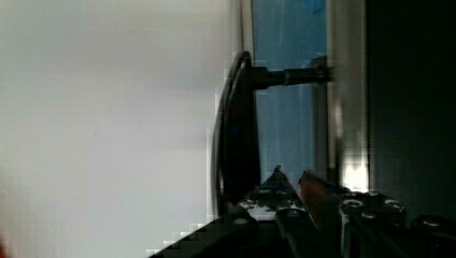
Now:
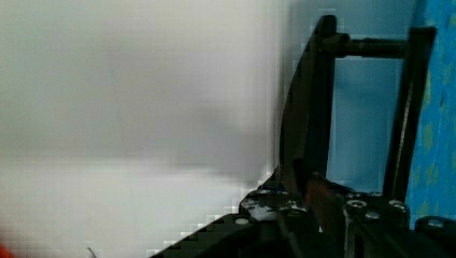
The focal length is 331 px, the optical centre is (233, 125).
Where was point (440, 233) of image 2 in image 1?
on the gripper
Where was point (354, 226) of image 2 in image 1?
on the gripper
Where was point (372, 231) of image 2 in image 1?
on the gripper
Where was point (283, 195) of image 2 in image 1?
on the gripper
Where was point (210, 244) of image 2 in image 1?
on the gripper
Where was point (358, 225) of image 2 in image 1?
on the gripper
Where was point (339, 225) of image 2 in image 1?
on the gripper
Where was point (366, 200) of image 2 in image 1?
on the gripper
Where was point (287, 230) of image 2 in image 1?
on the gripper
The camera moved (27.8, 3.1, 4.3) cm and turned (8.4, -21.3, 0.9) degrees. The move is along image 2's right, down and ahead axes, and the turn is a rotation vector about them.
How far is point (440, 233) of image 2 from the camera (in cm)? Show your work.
Match in image 1: it moves with the camera, so can't triangulate
Estimated depth ≈ 10.0 cm
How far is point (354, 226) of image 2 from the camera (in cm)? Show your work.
Match in image 1: it moves with the camera, so can't triangulate
Estimated depth ≈ 11.4 cm
